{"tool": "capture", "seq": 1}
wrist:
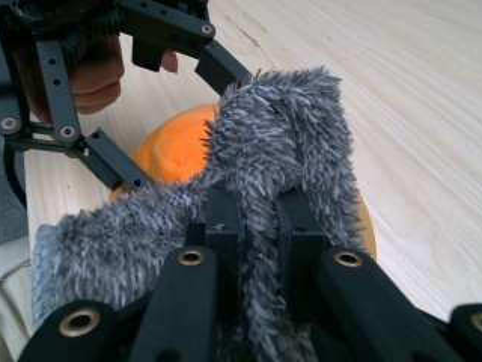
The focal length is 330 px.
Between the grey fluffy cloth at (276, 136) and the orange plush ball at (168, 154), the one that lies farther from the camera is the orange plush ball.
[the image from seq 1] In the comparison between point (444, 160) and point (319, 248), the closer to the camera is point (319, 248).
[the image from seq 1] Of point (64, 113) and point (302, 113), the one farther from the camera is point (64, 113).
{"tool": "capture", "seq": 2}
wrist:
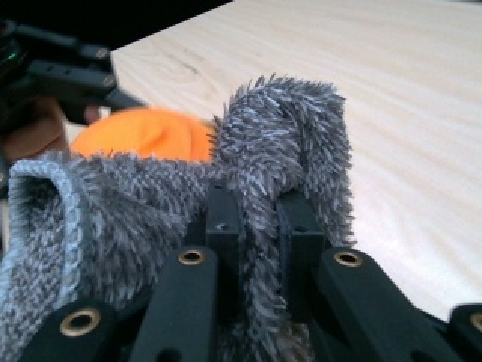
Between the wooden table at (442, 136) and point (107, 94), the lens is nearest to point (107, 94).
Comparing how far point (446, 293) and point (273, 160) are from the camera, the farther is point (446, 293).
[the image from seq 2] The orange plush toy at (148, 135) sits 15.2 centimetres from the camera.
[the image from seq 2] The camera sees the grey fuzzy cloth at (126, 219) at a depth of 8.3 centimetres.
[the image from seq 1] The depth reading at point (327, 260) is 7.0 centimetres.
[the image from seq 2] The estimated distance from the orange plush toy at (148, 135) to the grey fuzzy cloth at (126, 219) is 7.7 centimetres.
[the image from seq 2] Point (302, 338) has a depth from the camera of 8.0 centimetres.
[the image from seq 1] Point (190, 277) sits 6.3 centimetres from the camera.
